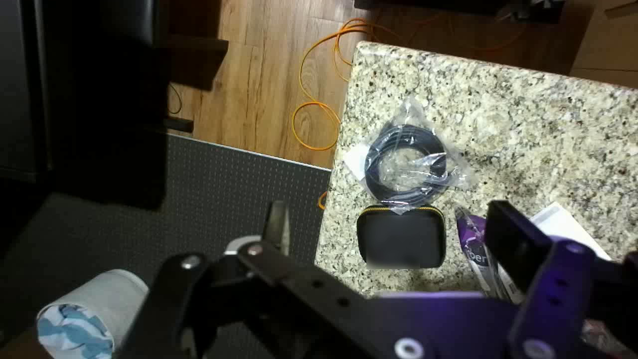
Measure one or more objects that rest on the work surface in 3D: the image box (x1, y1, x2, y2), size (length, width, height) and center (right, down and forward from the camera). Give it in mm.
1. clear plastic bag: [345, 97, 473, 214], [164, 147, 36], [142, -17, 582] mm

